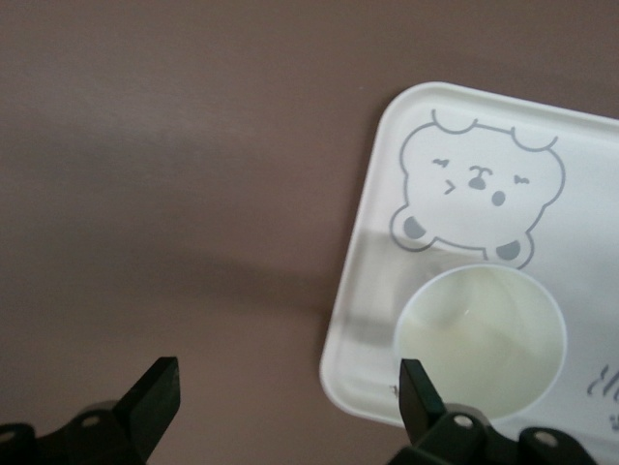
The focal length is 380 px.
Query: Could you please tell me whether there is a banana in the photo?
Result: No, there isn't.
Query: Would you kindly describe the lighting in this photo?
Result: Rather dim, with soft shadows.
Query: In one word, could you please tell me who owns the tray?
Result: Unknown
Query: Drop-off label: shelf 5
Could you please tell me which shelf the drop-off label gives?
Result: The drop-off label gives shelf 5.
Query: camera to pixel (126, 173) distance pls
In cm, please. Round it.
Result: ~26cm.
